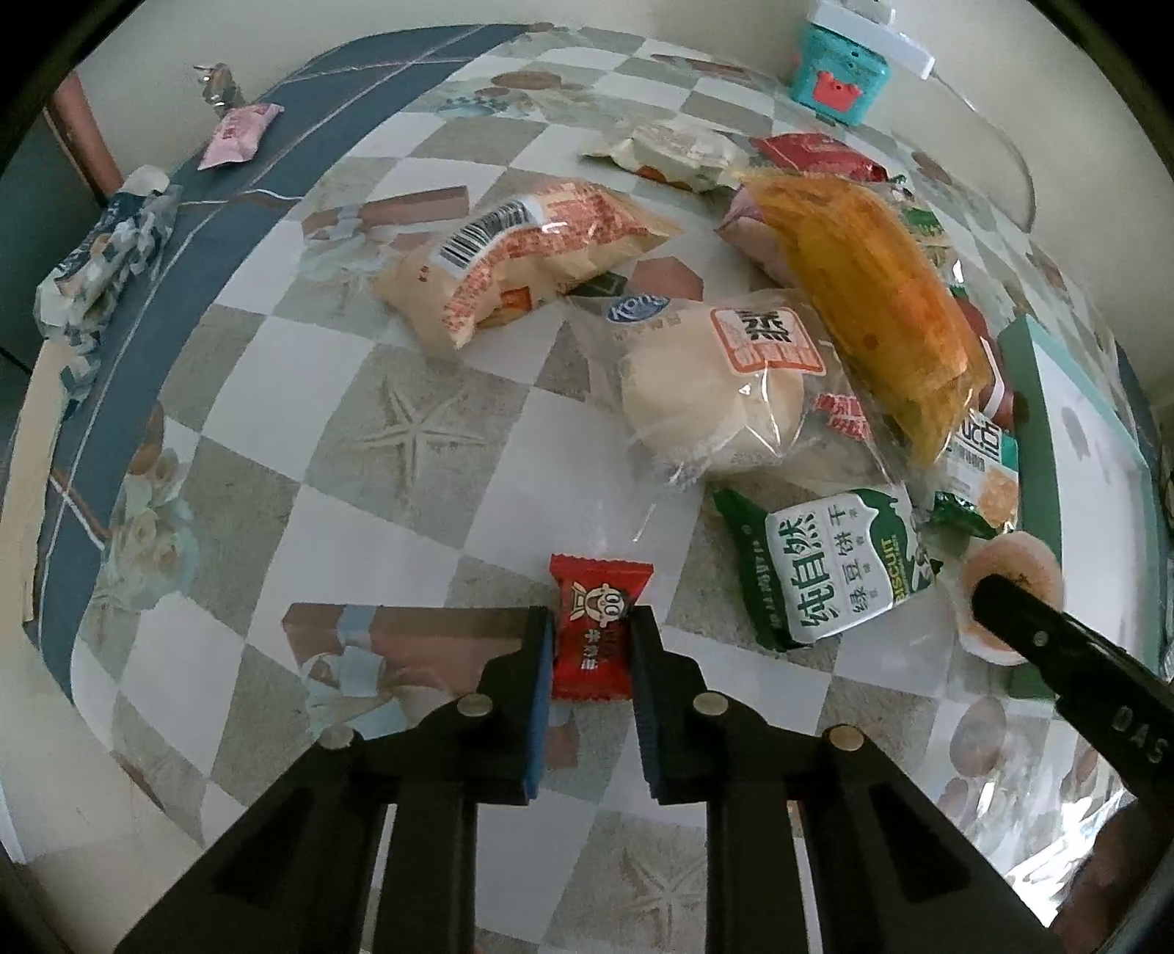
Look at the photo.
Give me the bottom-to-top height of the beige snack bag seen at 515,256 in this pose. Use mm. about 40mm
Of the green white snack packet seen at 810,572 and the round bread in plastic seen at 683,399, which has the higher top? the round bread in plastic
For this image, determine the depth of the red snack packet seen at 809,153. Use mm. about 163mm
